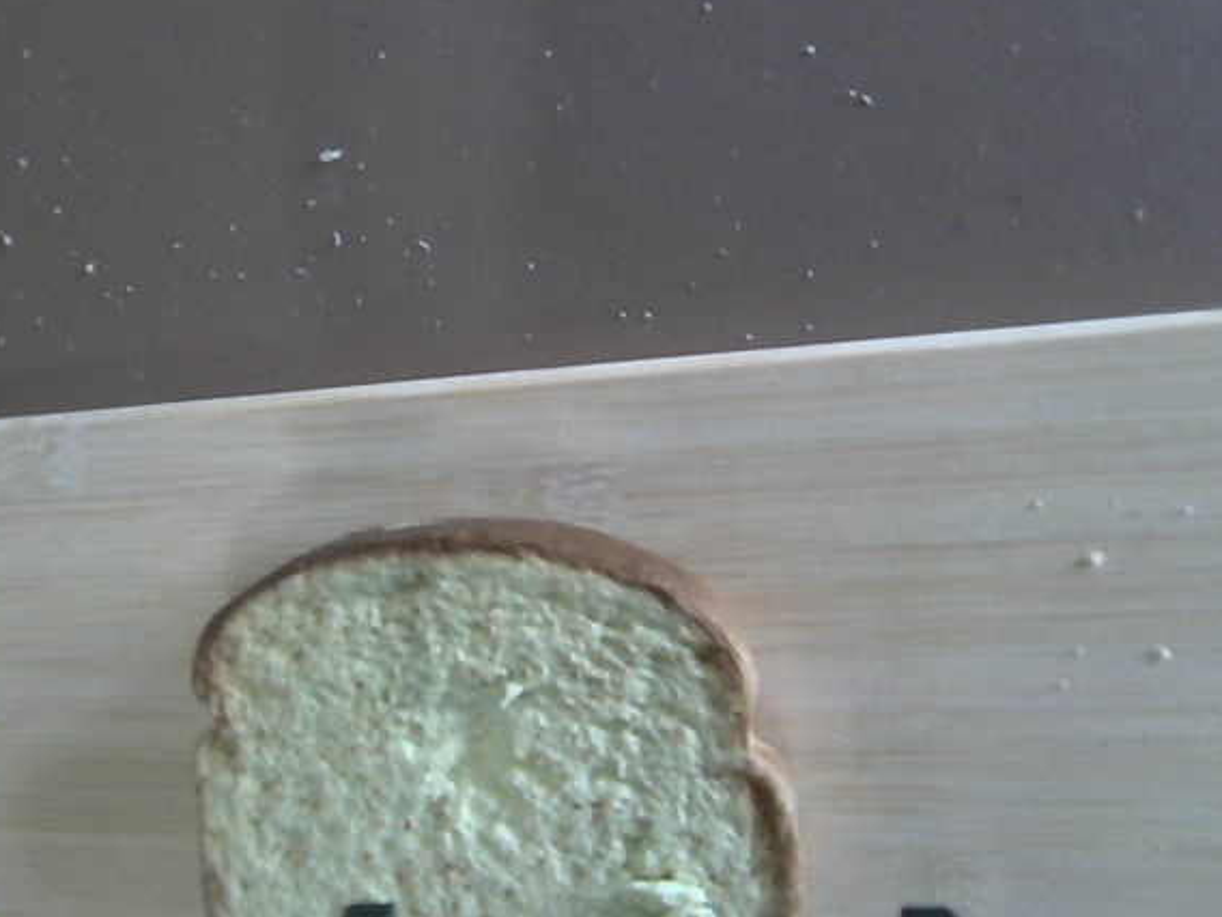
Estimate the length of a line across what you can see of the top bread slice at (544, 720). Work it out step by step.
Actual span ≈ 9.9 cm
Opposite edges: (216, 720), (749, 720)
Span in pixels = 749 − 216 = 533 px
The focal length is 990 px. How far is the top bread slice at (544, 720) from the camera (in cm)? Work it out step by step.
Depth = focal length × actual span / span in pixels = 990 × 9.9 / 533 = 18.4 cm
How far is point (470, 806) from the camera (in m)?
0.180
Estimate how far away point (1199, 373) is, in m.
0.165
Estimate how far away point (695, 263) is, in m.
0.193
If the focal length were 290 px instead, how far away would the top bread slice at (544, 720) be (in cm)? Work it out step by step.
Depth = focal length × actual span / span in pixels = 290 × 9.9 / 533 = 5.4 cm
